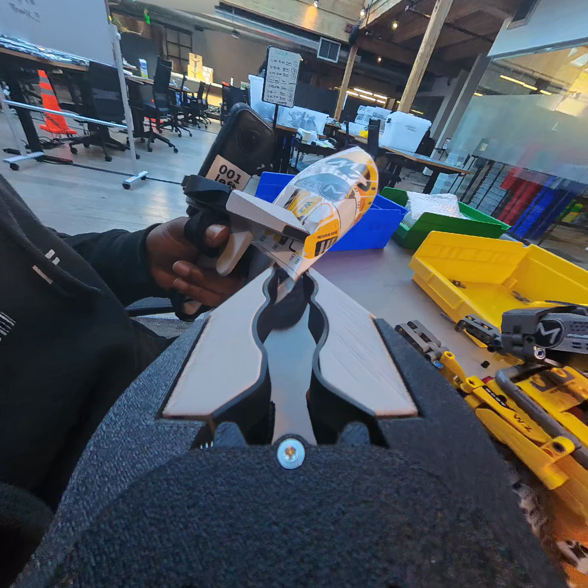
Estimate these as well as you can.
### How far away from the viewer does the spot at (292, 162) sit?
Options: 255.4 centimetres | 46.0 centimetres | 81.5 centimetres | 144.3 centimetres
255.4 centimetres

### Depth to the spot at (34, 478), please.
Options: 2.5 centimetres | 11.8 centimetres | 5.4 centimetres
11.8 centimetres

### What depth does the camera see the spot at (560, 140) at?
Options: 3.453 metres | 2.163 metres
3.453 metres

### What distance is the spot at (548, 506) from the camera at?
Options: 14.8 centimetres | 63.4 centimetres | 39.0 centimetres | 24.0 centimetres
14.8 centimetres

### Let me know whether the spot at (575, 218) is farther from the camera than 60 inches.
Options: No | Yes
Yes

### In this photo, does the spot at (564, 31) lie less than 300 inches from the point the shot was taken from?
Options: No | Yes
Yes

